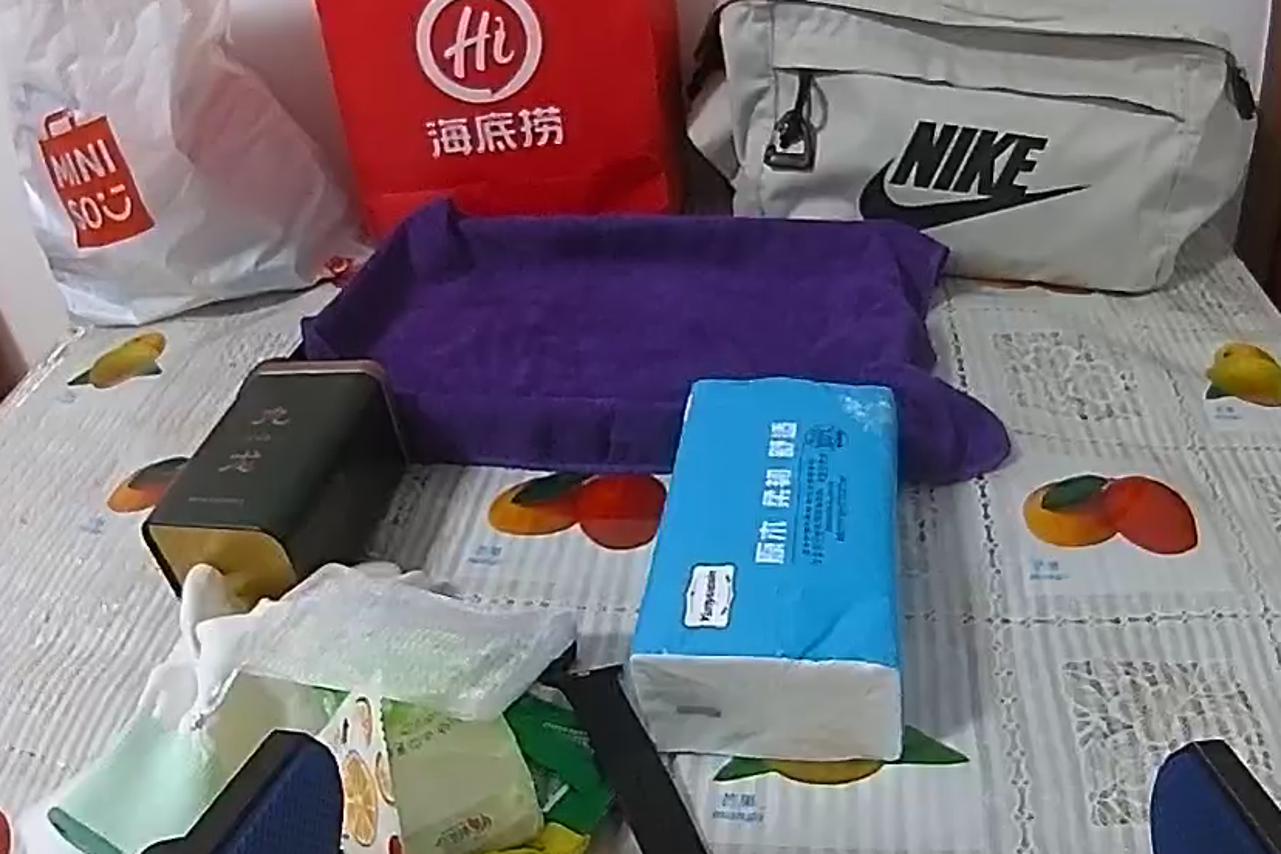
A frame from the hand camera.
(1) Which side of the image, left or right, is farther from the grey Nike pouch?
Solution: Left
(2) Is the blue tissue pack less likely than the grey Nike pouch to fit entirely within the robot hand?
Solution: No
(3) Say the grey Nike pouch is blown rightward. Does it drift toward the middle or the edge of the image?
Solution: The edge
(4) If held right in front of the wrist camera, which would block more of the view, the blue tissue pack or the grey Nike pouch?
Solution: The grey Nike pouch
